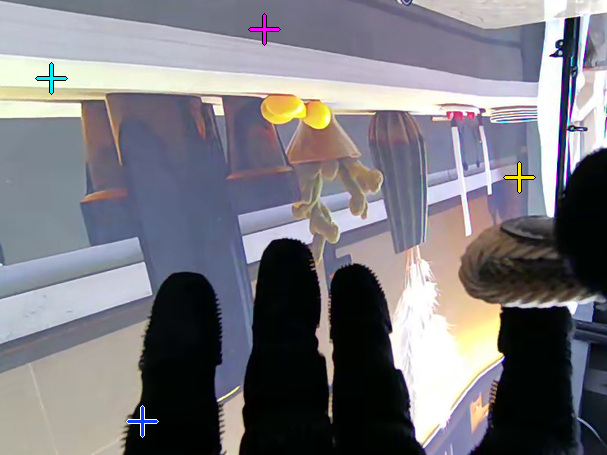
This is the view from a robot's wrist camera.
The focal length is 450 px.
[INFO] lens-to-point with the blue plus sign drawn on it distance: 0.102 m
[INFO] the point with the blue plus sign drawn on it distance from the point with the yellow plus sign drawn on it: 1.006 m
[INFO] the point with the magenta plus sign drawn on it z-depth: 0.442 m
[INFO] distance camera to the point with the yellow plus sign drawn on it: 0.949 m
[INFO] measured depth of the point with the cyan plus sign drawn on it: 0.314 m
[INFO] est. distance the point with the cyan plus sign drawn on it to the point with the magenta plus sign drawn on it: 0.202 m
